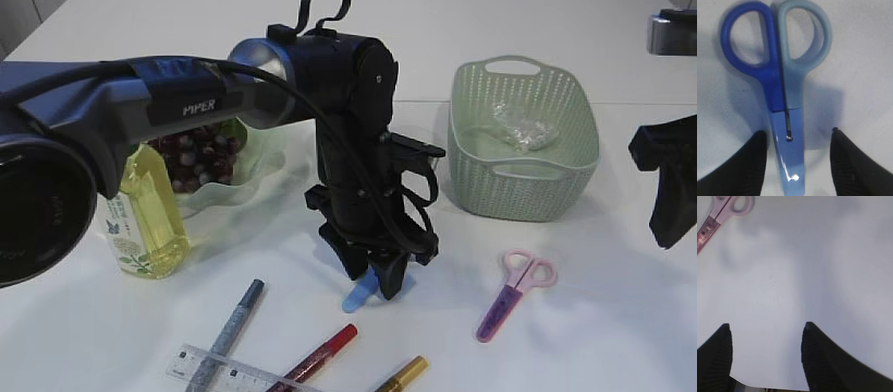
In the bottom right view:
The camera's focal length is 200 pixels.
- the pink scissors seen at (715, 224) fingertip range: 0.182m
